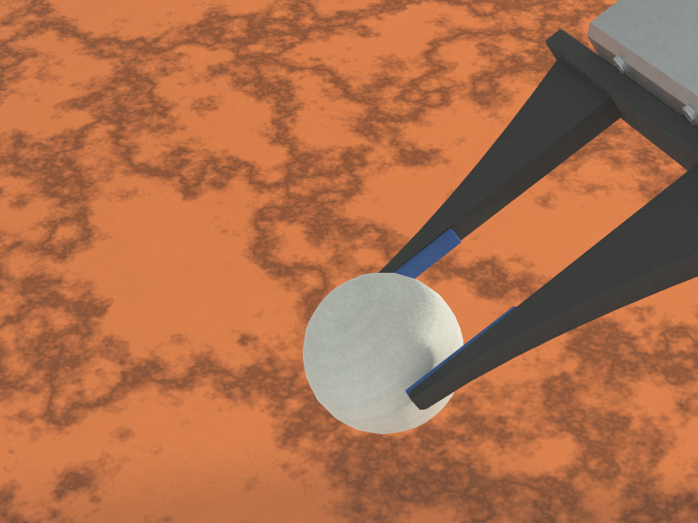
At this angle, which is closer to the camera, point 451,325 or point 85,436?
point 451,325

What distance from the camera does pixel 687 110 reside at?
0.30m

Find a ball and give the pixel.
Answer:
(378,350)

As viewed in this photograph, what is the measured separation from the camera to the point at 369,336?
307mm

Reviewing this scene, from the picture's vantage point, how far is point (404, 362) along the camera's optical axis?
306mm

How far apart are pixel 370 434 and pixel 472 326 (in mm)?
101

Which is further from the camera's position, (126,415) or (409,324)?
(126,415)

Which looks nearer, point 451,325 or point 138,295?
point 451,325

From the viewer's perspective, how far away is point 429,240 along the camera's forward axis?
34.1 cm

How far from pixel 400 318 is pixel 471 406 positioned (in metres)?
0.40

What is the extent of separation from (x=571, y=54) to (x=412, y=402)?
109mm

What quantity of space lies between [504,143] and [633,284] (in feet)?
0.24

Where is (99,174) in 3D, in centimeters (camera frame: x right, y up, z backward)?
(-16.5, 5.7, -87.0)

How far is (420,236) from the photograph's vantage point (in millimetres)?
344

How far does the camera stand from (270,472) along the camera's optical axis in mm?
669

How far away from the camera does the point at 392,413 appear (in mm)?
311

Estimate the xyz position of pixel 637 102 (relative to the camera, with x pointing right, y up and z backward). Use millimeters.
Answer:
(71, 39, -323)

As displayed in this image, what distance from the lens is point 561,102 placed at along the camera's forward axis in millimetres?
347
